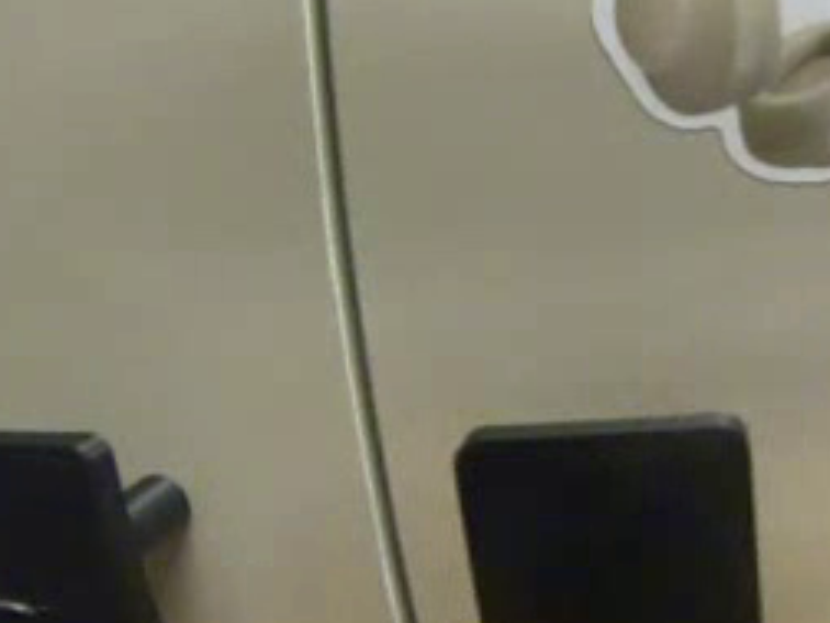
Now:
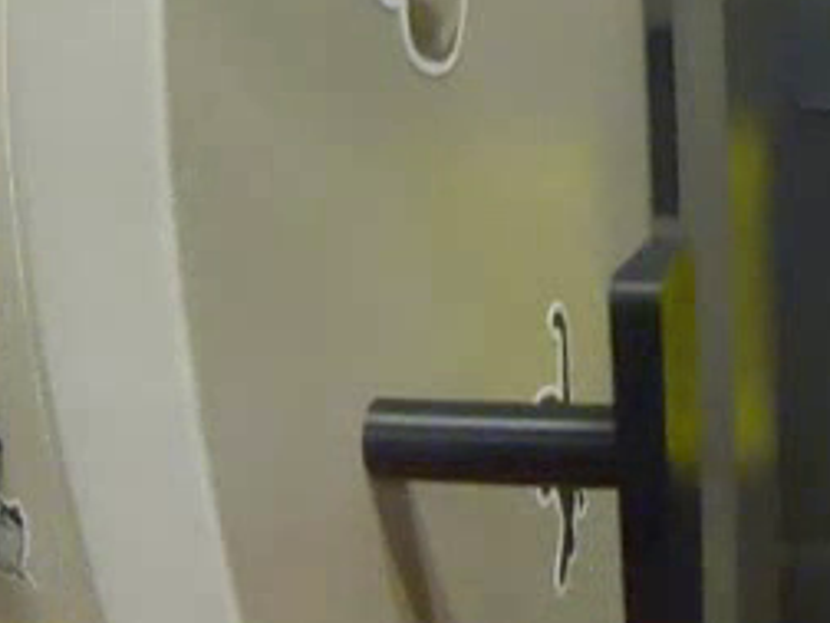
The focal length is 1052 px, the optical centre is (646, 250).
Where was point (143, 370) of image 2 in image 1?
moved
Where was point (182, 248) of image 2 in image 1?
moved
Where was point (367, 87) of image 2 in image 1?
moved
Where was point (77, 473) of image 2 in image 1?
moved
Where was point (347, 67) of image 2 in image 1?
moved
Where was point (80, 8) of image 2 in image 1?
moved
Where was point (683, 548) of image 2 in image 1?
on the gripper
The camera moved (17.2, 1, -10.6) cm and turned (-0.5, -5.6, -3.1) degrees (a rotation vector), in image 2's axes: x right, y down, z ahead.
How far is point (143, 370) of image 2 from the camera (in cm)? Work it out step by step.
Same point in image 1: it moved, so can't triangulate
Depth ≈ 7.1 cm
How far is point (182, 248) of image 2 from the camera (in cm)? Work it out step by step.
Same point in image 1: it moved, so can't triangulate
Depth ≈ 7.1 cm
